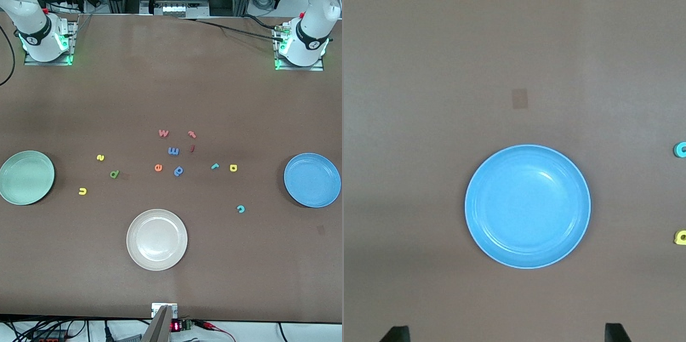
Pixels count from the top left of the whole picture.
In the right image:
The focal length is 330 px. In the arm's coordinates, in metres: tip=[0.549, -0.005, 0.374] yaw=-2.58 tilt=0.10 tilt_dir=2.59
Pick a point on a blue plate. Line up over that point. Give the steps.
Blue plate: at (528, 207)
Where the gripper would land: (514, 206)
Error right in the picture ~ 0.023 m
Error up in the picture ~ -0.004 m
Picture right, in the arm's axes = (cos(yaw), sin(yaw)) = (cos(-2.58), sin(-2.58)) = (-0.846, -0.533)
Picture up, in the arm's axes = (-sin(yaw), cos(yaw)) = (0.533, -0.846)
Move = error right * picture right + error up * picture up = 0.023 * (-0.846, -0.533) + (-0.004) * (0.533, -0.846) = (-0.022, -0.009) m
New position = tip + move = (0.549, -0.005) + (-0.022, -0.009) = (0.527, -0.014) m
Length of the move = sqrt((-0.022)**2 + (-0.009)**2) = 0.024 m
Lined up to begin with (within 0.02 m)? 0.024 >= 0.02, so no
